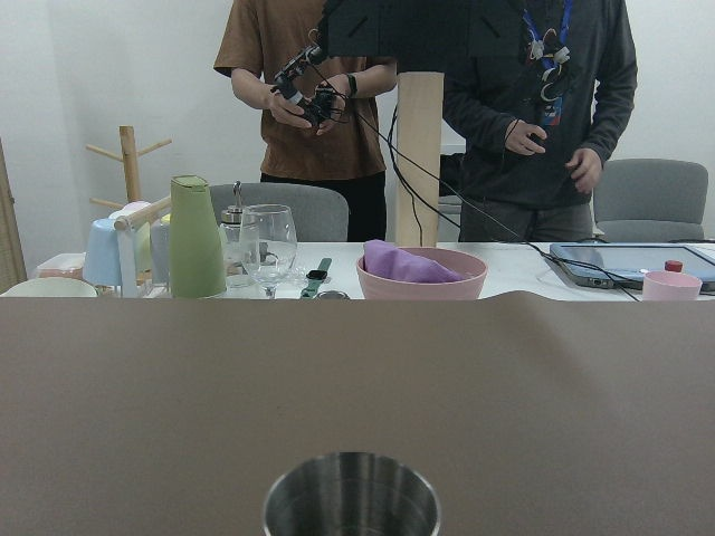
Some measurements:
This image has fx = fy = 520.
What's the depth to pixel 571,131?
Roughly 53.1 inches.
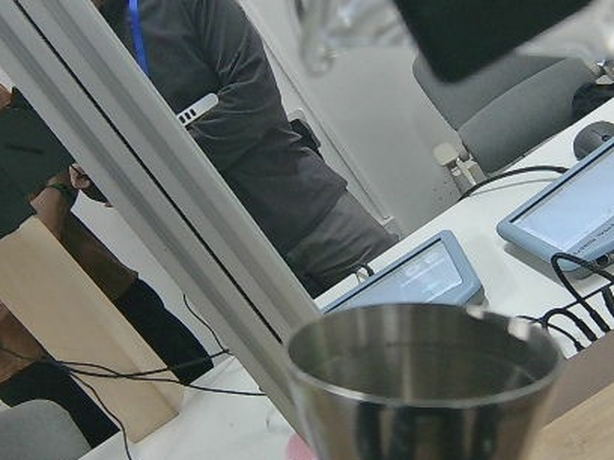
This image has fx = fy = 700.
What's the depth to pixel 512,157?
Roughly 79.0 inches.
